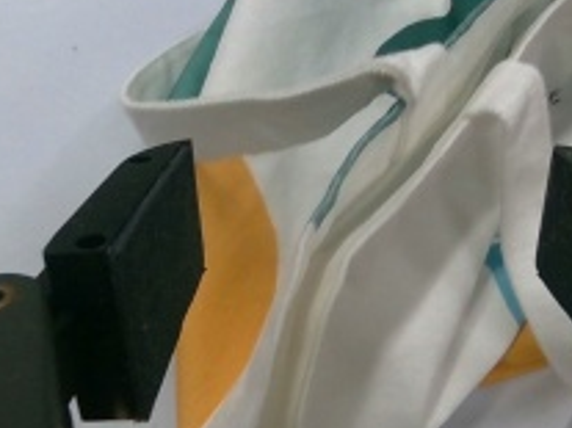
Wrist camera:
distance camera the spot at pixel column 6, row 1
Its depth is about 350 millimetres.

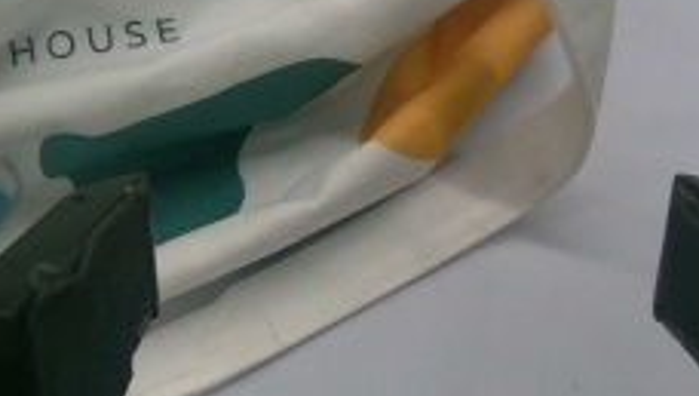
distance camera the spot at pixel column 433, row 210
Its depth is about 198 millimetres.

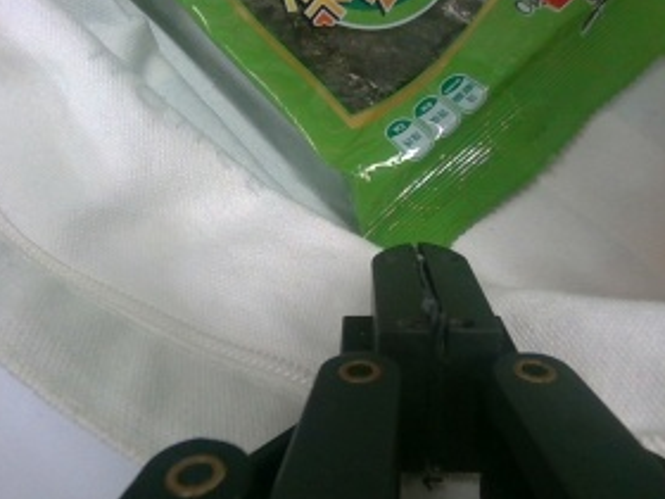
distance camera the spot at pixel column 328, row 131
Its depth is about 137 millimetres.

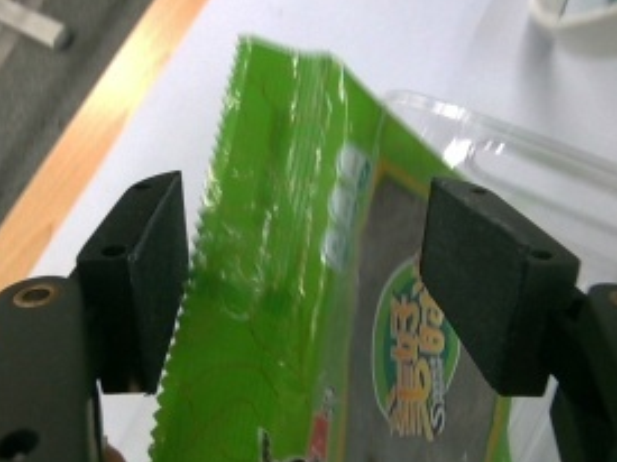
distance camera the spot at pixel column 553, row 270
Its depth is about 78 millimetres.

